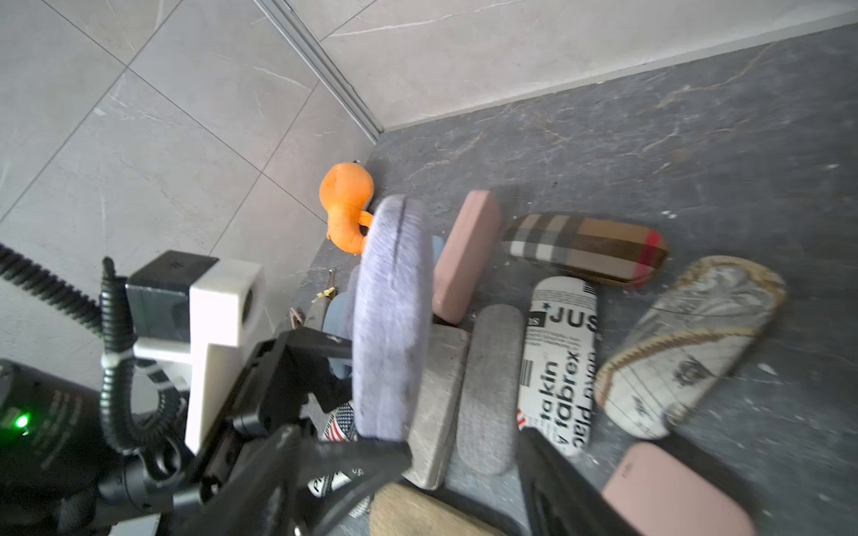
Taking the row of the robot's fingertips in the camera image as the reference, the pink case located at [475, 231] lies above it.
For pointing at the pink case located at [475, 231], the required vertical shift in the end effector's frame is down.
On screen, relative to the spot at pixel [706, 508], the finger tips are higher.
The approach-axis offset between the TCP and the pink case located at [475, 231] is 0.29 meters.
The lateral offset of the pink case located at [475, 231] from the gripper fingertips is 0.07 meters right.
